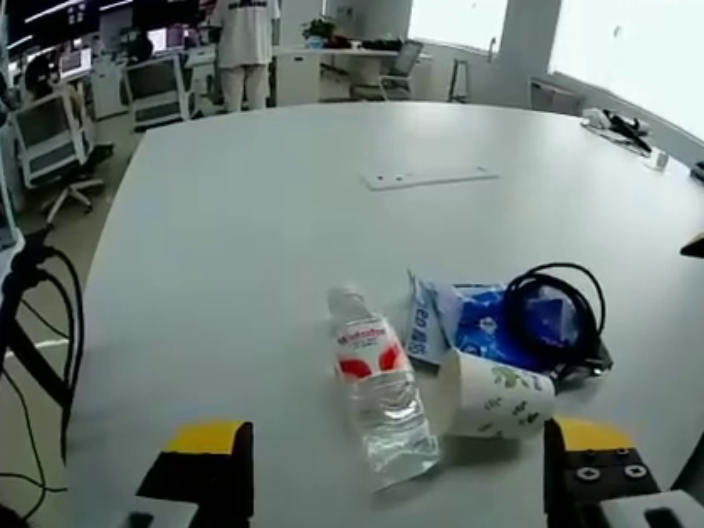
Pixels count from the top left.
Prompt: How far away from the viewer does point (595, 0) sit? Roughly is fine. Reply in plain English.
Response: Point (595, 0) sits 1702 mm from the camera.

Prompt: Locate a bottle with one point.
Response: (377, 396)

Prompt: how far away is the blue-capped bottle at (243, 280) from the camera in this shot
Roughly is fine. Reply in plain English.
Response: I don't see any blue-capped bottle in this image.

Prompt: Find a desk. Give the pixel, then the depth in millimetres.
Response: (273, 214), 498 mm

